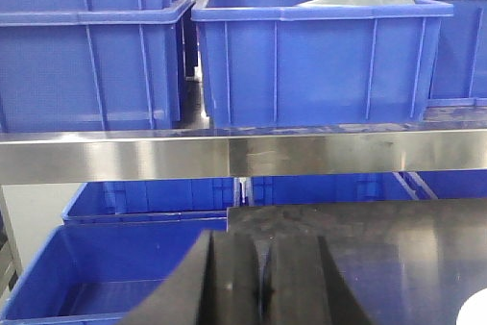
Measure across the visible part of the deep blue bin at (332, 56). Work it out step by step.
Real size ≈ 30.9 cm
Opposite edges: (201, 58), (435, 56)
Size in the image = sqrt((435 - 201)^2 + (58 - 56)^2) = 234 px
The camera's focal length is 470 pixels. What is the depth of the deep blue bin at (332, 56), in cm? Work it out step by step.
Distance from the camera = focal length * real size / size in the image = 470 * 30.9 / 234 = 62.1 cm
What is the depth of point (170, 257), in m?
1.25
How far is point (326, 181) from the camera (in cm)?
124.2
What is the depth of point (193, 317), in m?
0.08
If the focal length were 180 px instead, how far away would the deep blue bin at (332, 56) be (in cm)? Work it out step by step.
Distance from the camera = focal length * real size / size in the image = 180 * 30.9 / 234 = 23.8 cm
